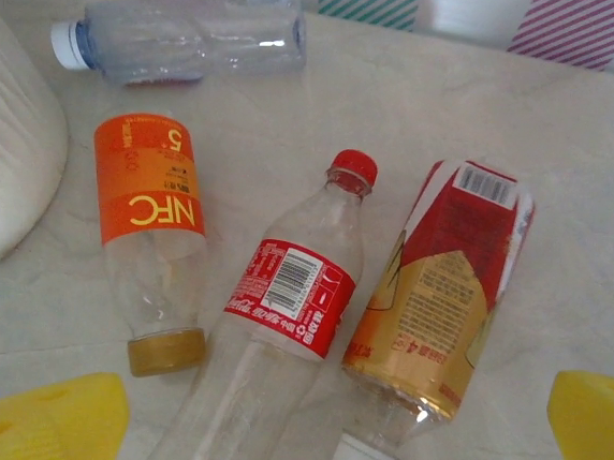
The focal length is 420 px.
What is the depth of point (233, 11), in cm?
31.6
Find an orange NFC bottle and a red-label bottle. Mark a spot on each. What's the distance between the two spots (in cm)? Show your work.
Orange NFC bottle: at (152, 235), depth ~ 22.9 cm
Red-label bottle: at (281, 321), depth ~ 20.7 cm
Gap in the image plane ~ 8.4 cm
Depth gap = 22.9 - 20.7 = 2.2 cm
Straight-line distance = sqrt(gap in the image plane**2 + depth gap**2) = sqrt(8.4**2 + 2.2**2) = 8.7 cm
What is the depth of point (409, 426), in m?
0.21
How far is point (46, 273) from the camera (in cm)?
27.3
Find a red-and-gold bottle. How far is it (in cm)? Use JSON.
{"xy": [442, 288], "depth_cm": 21.4}
